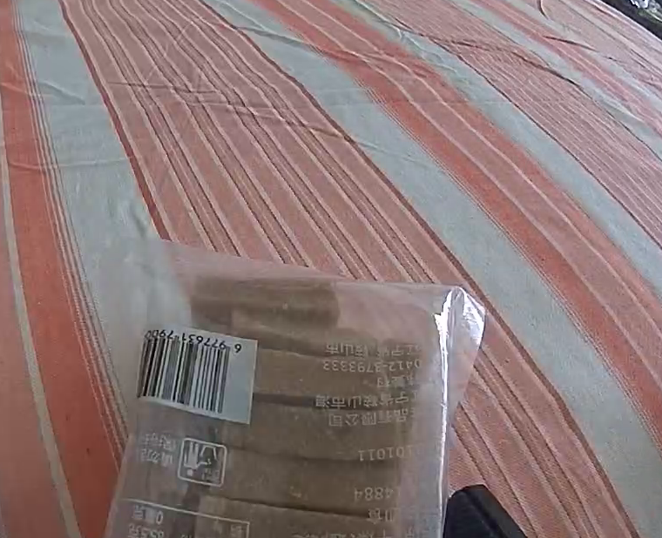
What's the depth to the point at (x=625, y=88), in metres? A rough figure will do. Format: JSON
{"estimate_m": 0.33}
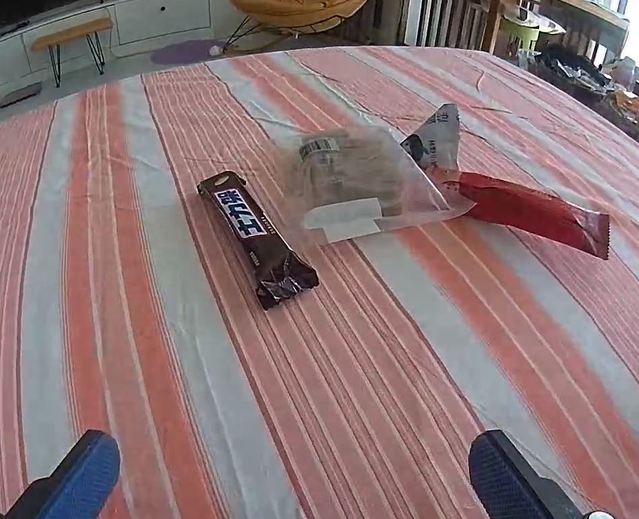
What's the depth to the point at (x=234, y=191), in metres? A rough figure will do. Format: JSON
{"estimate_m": 0.24}
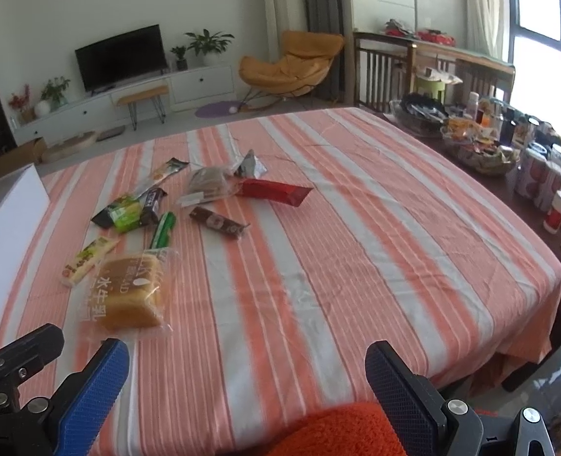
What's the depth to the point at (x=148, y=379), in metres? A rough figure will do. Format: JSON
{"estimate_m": 0.23}
